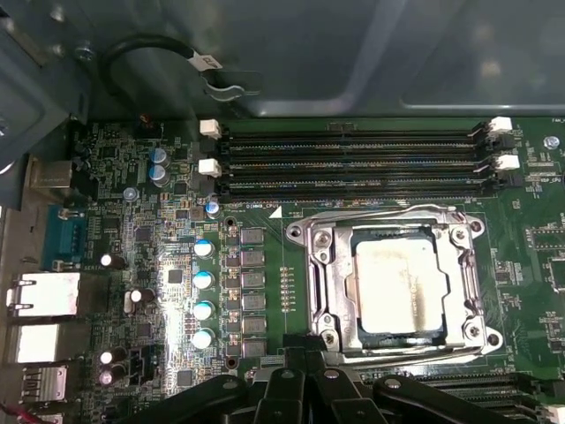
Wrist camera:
Query: For this image, determine the depth of the motherboard near (x=177, y=265). (in cm)
Result: 17.2 cm.
Query: What's the depth of the surface at (x=372, y=276) in this frame? (in cm)
Result: 16.8 cm.
Query: what depth is the socket near (x=392, y=287) at
(in cm)
Result: 16.7 cm.
Query: Let me know the depth of the surface at (x=223, y=356). (in cm)
Result: 16.4 cm.
